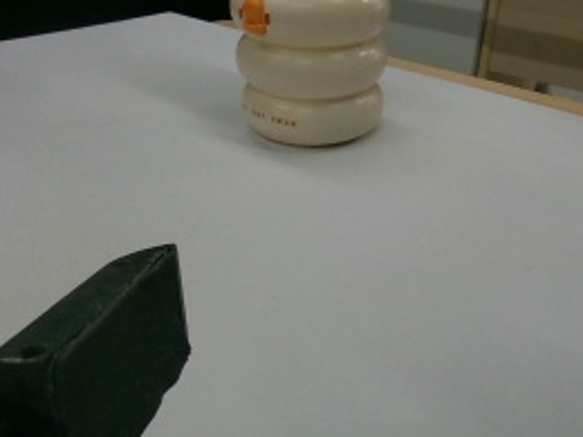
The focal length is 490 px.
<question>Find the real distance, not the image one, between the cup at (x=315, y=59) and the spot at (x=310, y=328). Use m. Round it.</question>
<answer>approximately 0.18 meters</answer>
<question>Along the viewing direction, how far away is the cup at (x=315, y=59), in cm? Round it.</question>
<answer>approximately 30 centimeters</answer>
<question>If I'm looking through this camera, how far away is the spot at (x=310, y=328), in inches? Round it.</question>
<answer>approximately 8 inches</answer>
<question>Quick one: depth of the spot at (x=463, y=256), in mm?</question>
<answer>approximately 230 millimeters</answer>
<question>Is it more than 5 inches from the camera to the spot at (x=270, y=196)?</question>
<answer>yes</answer>
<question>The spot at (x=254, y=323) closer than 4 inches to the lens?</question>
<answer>no</answer>
